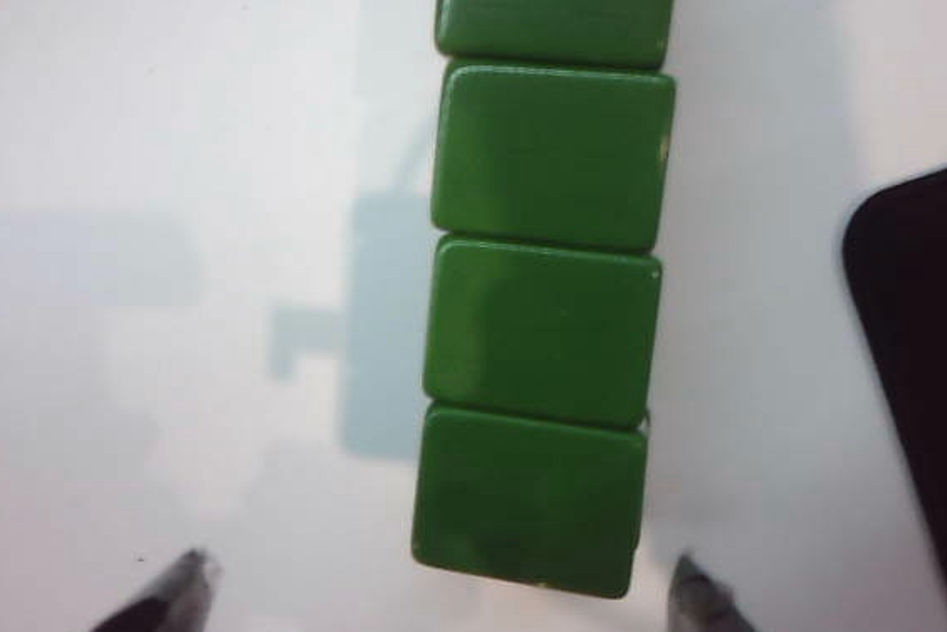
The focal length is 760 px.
In the gripper frame, how far must I translate up or down so I'm aligned with the phone?
up: 0.4cm
hmm, the phone... left of my hand or right?
a. left
b. right
b
What's the approach-axis offset to the phone from the fingertips?
a. 41.4cm
b. 19.1cm
c. 8.8cm
d. 89.9cm
c
